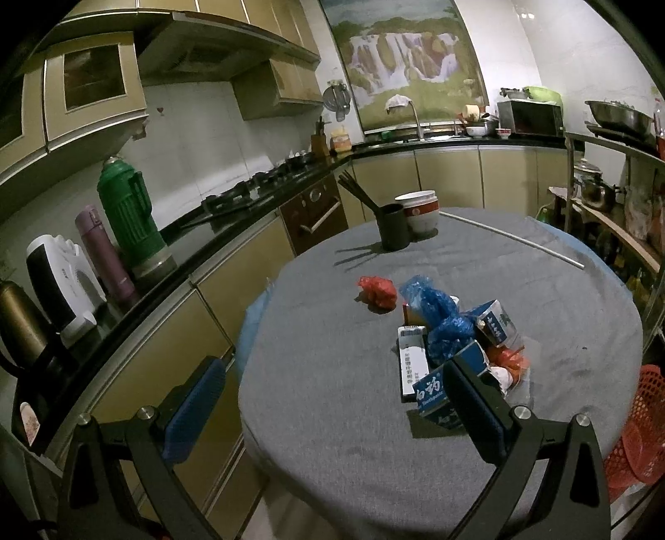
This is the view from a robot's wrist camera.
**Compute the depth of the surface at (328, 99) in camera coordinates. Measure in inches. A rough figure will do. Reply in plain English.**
Along the camera's viewing axis, the surface at (328, 99) is 70 inches out.

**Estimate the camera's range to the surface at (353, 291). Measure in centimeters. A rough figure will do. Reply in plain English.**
The surface at (353, 291) is at a depth of 53 centimeters.

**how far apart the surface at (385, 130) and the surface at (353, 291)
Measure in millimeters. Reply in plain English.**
A straight line from the surface at (385, 130) to the surface at (353, 291) would be 1890 millimeters long.

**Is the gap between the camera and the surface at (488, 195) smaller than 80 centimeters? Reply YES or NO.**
NO

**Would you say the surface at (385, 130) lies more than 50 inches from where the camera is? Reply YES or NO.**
YES

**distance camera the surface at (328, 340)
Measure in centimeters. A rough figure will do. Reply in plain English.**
The surface at (328, 340) has a depth from the camera of 43 centimeters.

